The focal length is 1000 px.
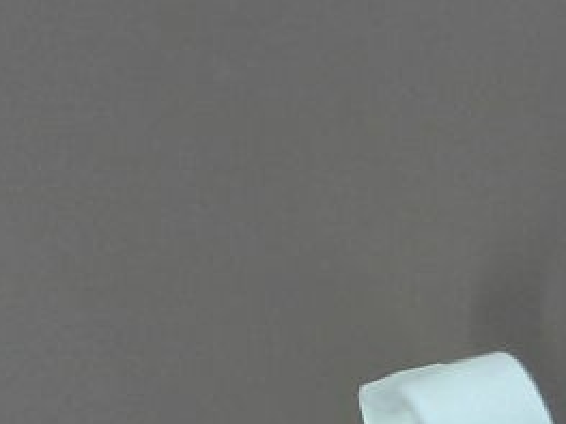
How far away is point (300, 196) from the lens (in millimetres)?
250

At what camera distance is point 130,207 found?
0.251 meters

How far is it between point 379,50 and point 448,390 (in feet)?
0.353

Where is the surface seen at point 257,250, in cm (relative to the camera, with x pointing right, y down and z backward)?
(-0.6, 1.0, -25.0)

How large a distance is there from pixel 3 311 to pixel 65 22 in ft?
0.244

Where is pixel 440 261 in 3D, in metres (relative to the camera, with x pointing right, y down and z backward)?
(0.039, 0.012, -0.248)

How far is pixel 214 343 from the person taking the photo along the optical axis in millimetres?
249

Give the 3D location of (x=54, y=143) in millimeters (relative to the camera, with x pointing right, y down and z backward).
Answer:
(-57, -17, -252)

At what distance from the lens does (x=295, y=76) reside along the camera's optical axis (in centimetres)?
25.1

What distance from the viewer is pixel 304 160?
250 mm

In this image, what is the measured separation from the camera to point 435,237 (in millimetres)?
248

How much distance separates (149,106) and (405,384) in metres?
0.112

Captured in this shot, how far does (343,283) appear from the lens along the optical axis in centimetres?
24.9

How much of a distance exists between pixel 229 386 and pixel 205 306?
21mm

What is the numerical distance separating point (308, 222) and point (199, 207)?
0.091ft

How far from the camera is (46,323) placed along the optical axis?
25.1 centimetres

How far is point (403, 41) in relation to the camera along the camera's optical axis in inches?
9.85

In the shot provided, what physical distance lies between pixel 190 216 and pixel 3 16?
0.069 m
